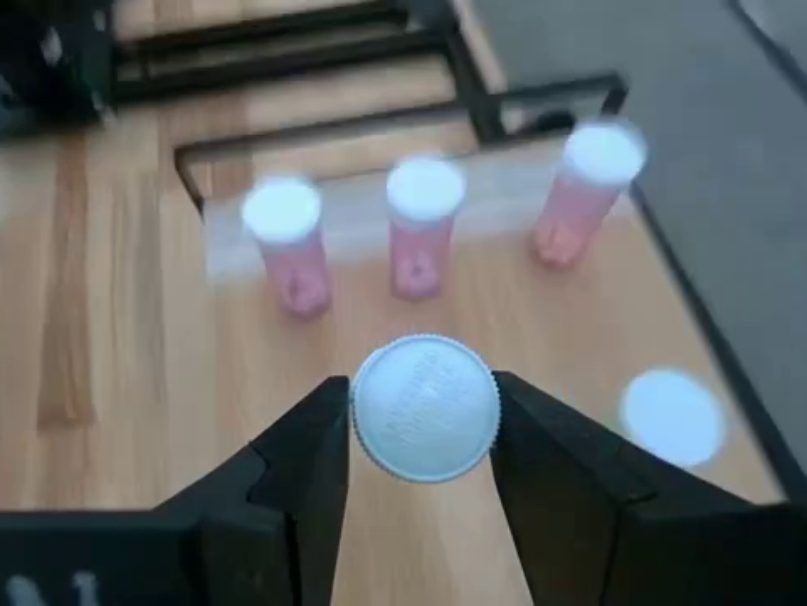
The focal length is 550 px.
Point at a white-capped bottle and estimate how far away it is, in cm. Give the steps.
Location: (426, 409)
Endpoints: (350, 408), (500, 408)
Span in the image = 500 - 350 = 150 px
Physical span: about 2.5 cm
Distance = focal length * physical span / span in the image = 550 * 2.5 / 150 = 9.2 cm
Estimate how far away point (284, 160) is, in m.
0.460
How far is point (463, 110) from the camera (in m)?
0.478
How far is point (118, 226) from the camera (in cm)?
43.4
